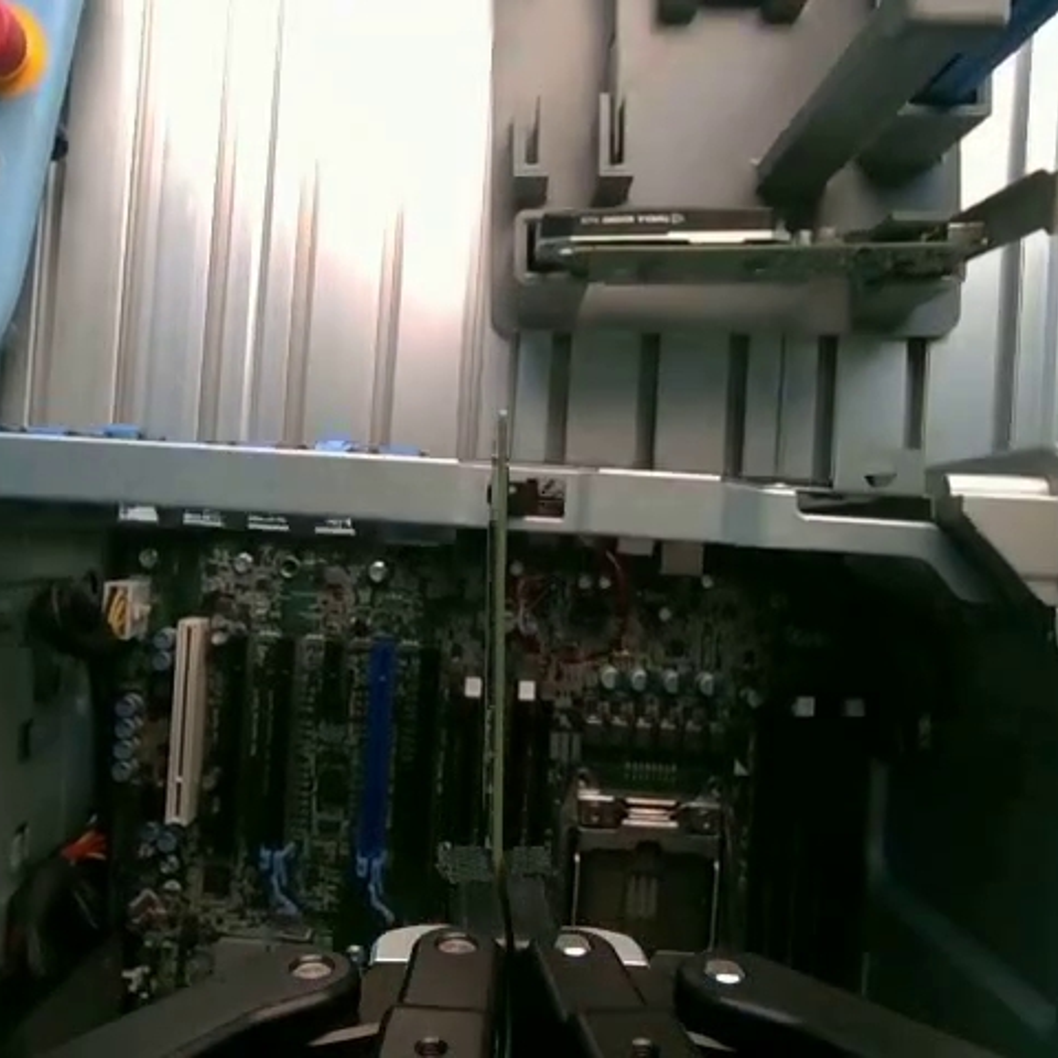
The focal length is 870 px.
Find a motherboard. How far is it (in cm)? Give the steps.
Pixel: (303, 699)
Edge pixels: (112, 767), (755, 755)
Size in the image = sqrt((755 - 112)**2 + (767 - 755)**2) = 643 px
True size ~ 27.5 cm
Depth = focal length * true size / size in the image = 870 * 27.5 / 643 = 37.2 cm
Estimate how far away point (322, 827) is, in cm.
37.4
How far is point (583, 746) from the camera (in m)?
0.371
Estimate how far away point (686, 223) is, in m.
0.310
